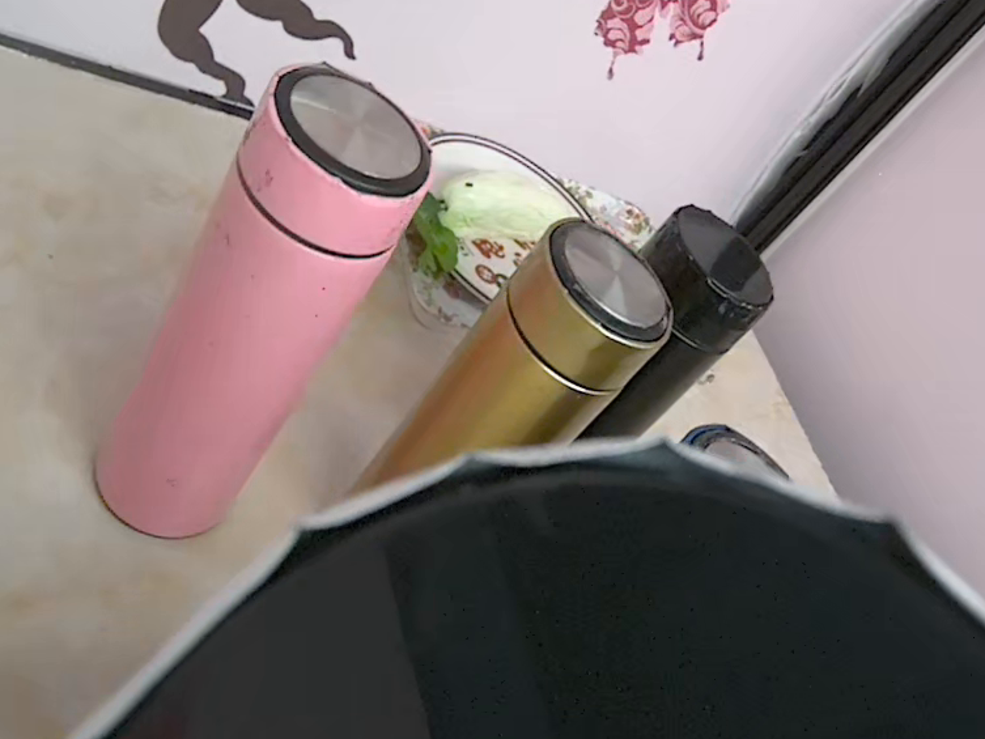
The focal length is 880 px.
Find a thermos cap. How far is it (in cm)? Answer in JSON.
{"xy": [589, 301], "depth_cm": 32.9}
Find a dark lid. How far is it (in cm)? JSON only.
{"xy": [703, 258], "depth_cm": 40.1}
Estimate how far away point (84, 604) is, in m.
0.373
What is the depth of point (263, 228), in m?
0.298
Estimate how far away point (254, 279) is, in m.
0.310
